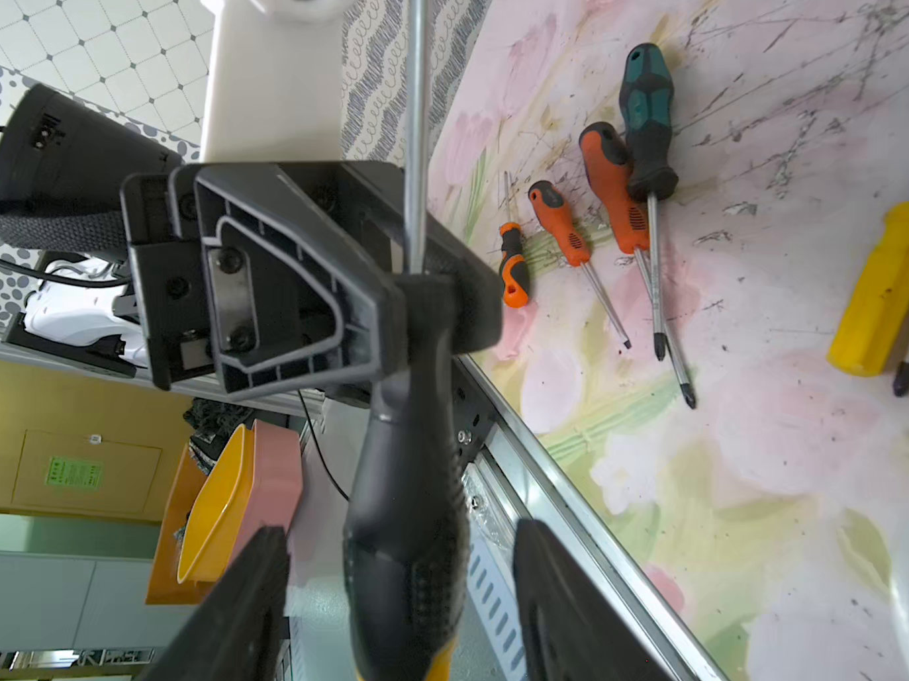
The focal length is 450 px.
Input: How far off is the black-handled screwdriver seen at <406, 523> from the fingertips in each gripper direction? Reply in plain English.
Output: To bring the fingertips to the black-handled screwdriver seen at <406, 523>, the gripper must move 0.2 cm to the right, 0.8 cm up and 0.1 cm back.
